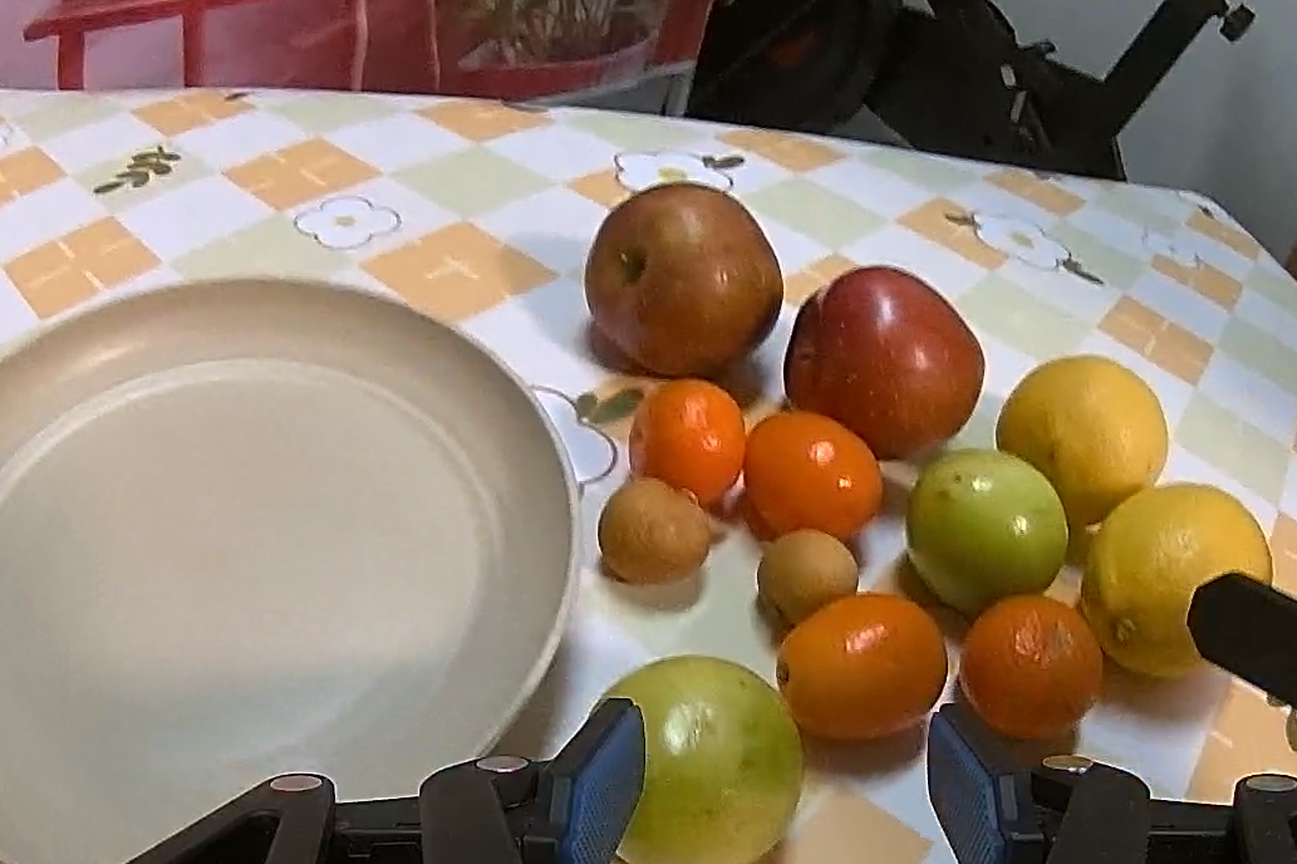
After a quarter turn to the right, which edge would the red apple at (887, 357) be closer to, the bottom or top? bottom
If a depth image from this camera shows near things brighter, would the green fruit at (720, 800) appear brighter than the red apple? yes
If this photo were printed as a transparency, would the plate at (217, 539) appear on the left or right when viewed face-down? right
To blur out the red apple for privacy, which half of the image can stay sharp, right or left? left
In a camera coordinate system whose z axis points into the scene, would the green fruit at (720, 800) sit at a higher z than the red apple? no
